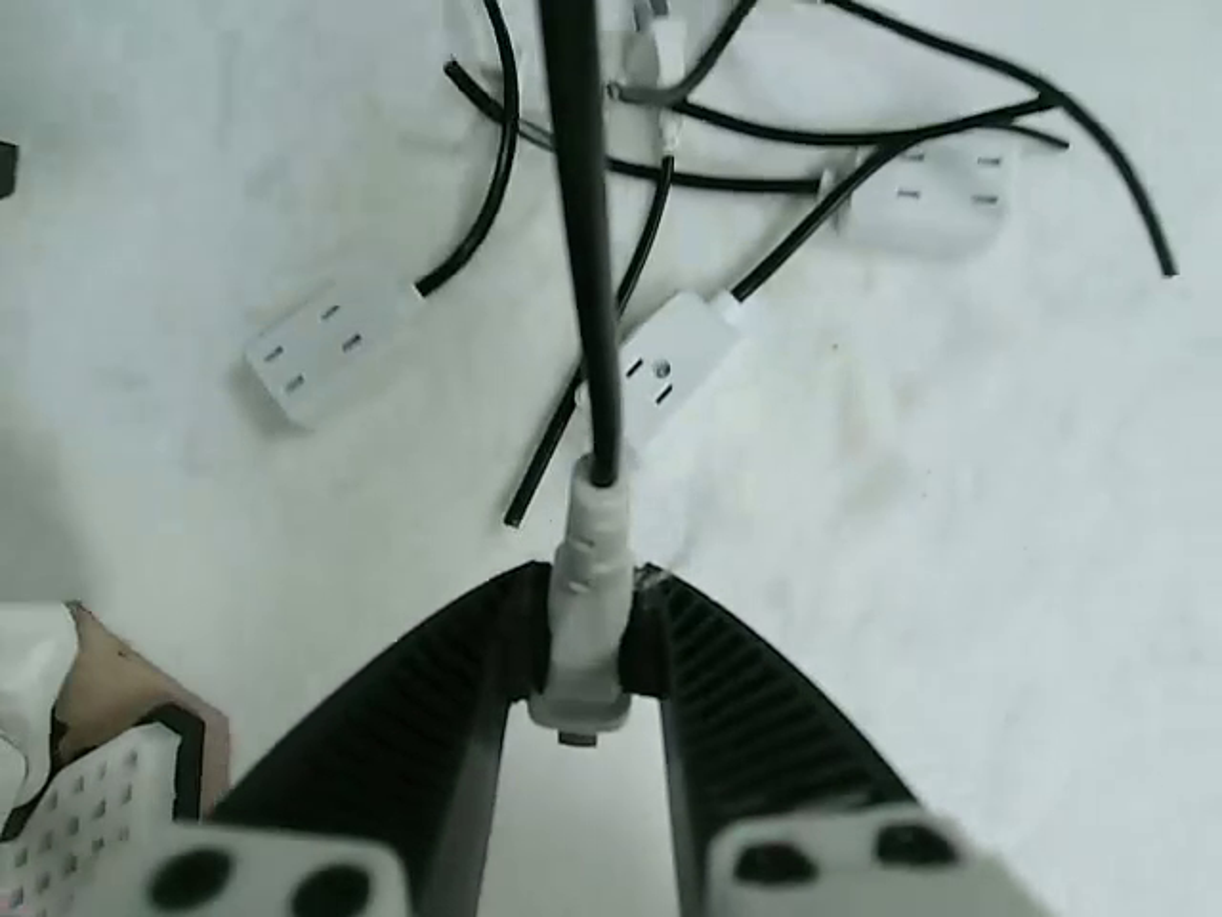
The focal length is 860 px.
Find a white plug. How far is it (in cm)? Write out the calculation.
Position in the image: (936, 201)
Edge pixels: (852, 194), (1011, 194)
Size in the image = 1011 - 852 = 159 px
Real size ≈ 4.4 cm
Distance = focal length * real size / size in the image = 860 * 4.4 / 159 = 23.8 cm
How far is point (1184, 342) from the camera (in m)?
0.263
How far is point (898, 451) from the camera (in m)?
0.265
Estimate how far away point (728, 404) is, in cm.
27.0
